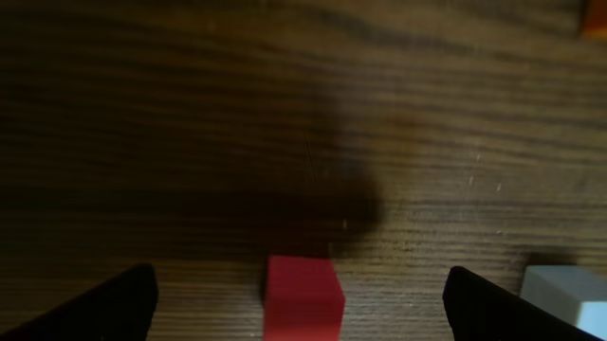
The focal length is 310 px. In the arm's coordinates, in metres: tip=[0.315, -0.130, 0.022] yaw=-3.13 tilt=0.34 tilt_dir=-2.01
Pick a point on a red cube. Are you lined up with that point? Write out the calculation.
Red cube: pixel (304, 294)
Going straight down, the gripper lands at: (290, 244)
Offset right in the image ≈ 0.003 m
Offset up in the image ≈ -0.008 m
Image right, in the arm's axes = (cos(yaw), sin(yaw)) = (cos(-3.13), sin(-3.13)) = (-1.000, -0.012)
Image up, in the arm's axes = (-sin(yaw), cos(yaw)) = (0.012, -1.000)
Move = offset right × image right + offset up × image up = 0.003 × (-1.000, -0.012) + (-0.008) × (0.012, -1.000) = (-0.003, 0.008) m
Target = tip + move = (0.315, -0.130) + (-0.003, 0.008) = (0.312, -0.122) m
Distance to move = √((-0.003)² + 0.008²) = 0.009 m
Lined up (within 0.02 m)? 0.009 < 0.02, so yes
